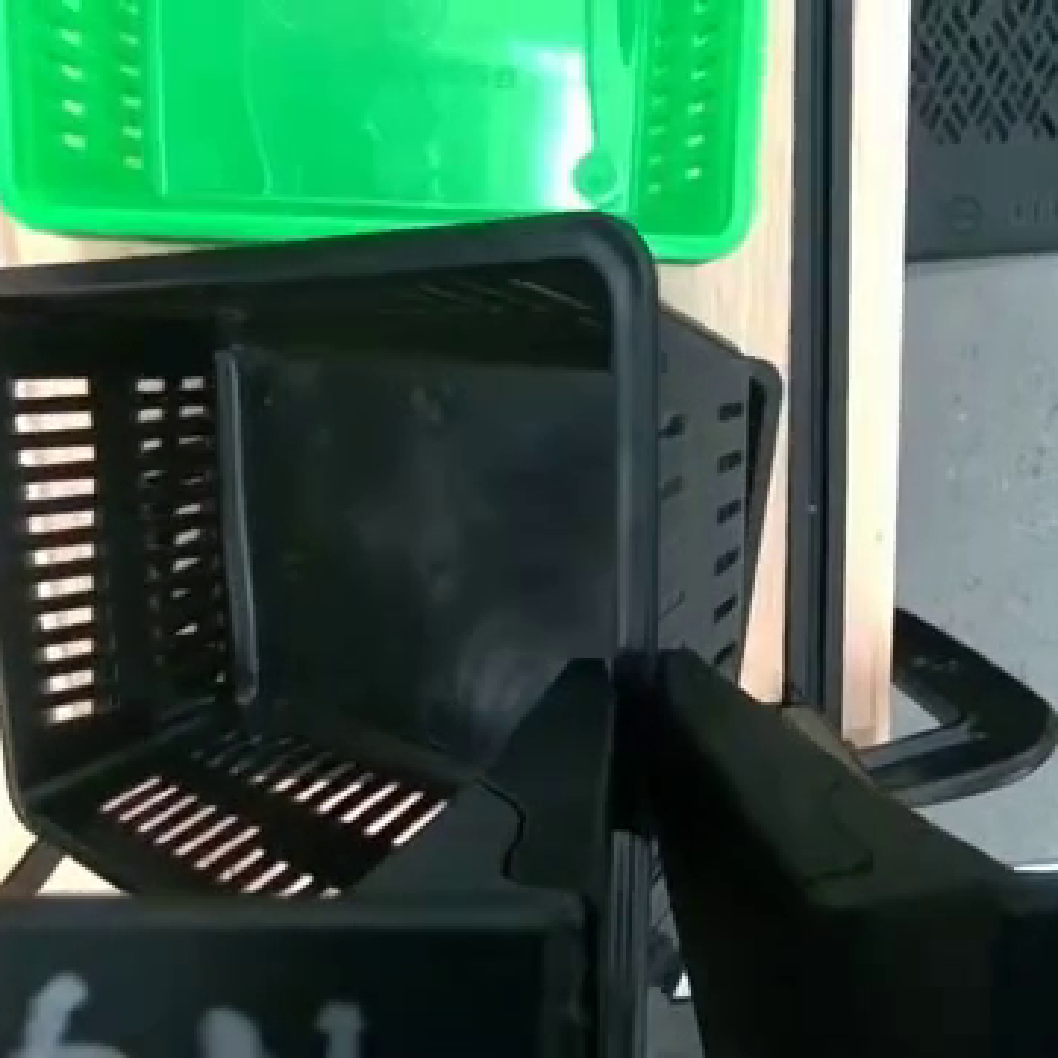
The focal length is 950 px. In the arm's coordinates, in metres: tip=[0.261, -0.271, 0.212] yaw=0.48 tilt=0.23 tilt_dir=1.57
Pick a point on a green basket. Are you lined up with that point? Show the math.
Green basket: at (307, 148)
Going straight down, the gripper lands at: (488, 488)
Gap right in the picture ≈ -0.056 m
Gap up in the picture ≈ 0.106 m
Picture right, in the arm's axes = (cos(yaw), sin(yaw)) = (cos(0.48), sin(0.48)) = (0.887, 0.462)
Picture up, in the arm's axes = (-sin(yaw), cos(yaw)) = (-0.462, 0.887)
Move = gap right × picture right + gap up × picture up = -0.056 × (0.887, 0.462) + 0.106 × (-0.462, 0.887) = (-0.099, 0.068) m
New position = tip + move = (0.261, -0.271) + (-0.099, 0.068) = (0.162, -0.203) m
Length of the move = √((-0.099)² + 0.068²) = 0.120 m
Lined up (within 0.02 m)? 0.120 ≥ 0.02, so no
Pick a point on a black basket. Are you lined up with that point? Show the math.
Black basket: at (236, 598)
Going straight down, the gripper lands at: (488, 488)
Gap right in the picture ≈ -0.065 m
Gap up in the picture ≈ -0.015 m
Picture right, in the arm's axes = (cos(yaw), sin(yaw)) = (cos(0.48), sin(0.48)) = (0.887, 0.462)
Picture up, in the arm's axes = (-sin(yaw), cos(yaw)) = (-0.462, 0.887)
Move = gap right × picture right + gap up × picture up = -0.065 × (0.887, 0.462) + (-0.015) × (-0.462, 0.887) = (-0.051, -0.043) m
New position = tip + move = (0.261, -0.271) + (-0.051, -0.043) = (0.210, -0.314) m
Length of the move = √((-0.051)² + (-0.043)²) = 0.067 m
Lined up (within 0.02 m)? 0.067 ≥ 0.02, so no
